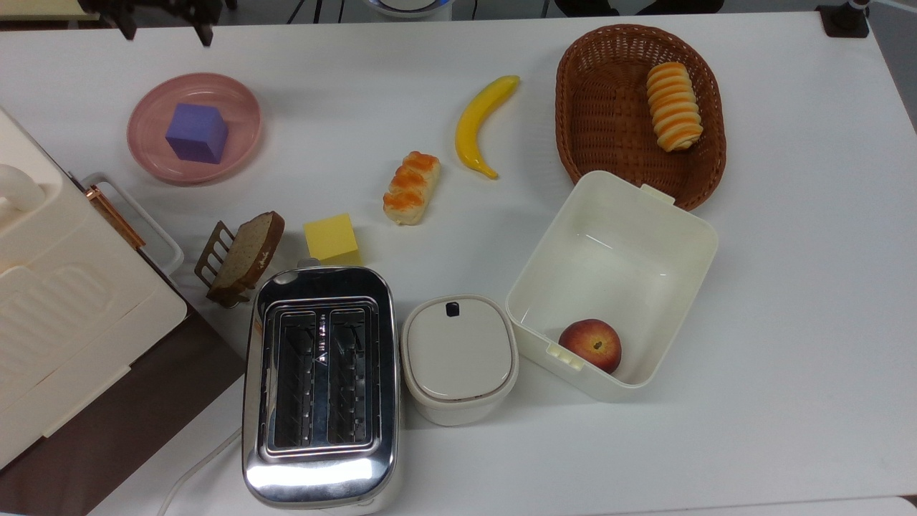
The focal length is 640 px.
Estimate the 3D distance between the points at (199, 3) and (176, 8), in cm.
2.9
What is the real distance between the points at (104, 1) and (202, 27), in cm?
10.6
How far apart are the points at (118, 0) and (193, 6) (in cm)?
7.4
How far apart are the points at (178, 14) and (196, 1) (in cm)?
3.1
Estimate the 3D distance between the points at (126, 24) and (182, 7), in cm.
9.4
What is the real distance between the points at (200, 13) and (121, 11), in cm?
9.8
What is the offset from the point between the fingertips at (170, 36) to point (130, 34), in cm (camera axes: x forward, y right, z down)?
-0.8, -4.2, 0.0
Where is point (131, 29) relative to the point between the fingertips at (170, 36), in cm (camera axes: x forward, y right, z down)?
-0.7, -4.2, -0.6
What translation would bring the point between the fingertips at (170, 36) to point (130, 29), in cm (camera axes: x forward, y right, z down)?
-1.1, -4.2, -0.5
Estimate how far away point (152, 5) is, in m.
0.691
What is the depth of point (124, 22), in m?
0.731
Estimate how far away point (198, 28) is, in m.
0.719
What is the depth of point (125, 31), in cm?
73.6
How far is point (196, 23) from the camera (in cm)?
70.9
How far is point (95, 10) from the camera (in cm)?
70.5
